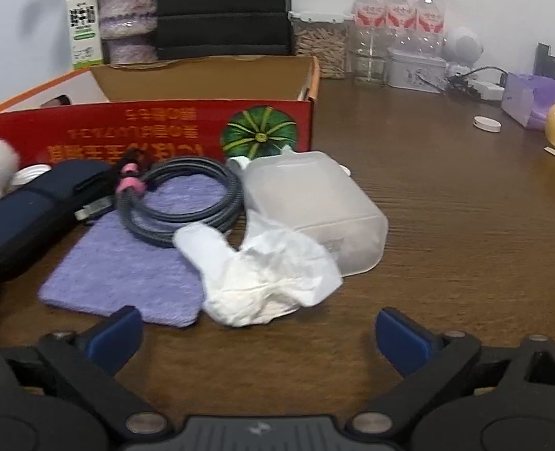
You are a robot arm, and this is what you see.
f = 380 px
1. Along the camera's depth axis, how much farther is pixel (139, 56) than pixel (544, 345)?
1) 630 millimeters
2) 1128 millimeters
1
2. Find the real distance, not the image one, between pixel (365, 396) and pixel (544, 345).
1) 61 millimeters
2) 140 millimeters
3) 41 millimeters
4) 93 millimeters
4
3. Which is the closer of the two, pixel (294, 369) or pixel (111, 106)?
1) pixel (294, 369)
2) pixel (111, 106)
1
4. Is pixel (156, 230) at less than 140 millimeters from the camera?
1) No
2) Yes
1
